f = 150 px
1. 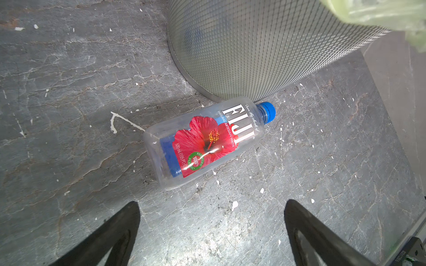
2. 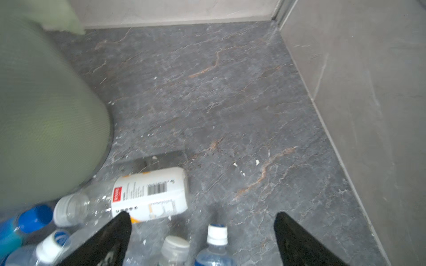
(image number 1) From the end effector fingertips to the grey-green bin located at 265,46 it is 13.3 cm.
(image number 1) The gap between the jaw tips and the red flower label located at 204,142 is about 6.1 cm.
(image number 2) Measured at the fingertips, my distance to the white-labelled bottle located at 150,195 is 14.1 cm.
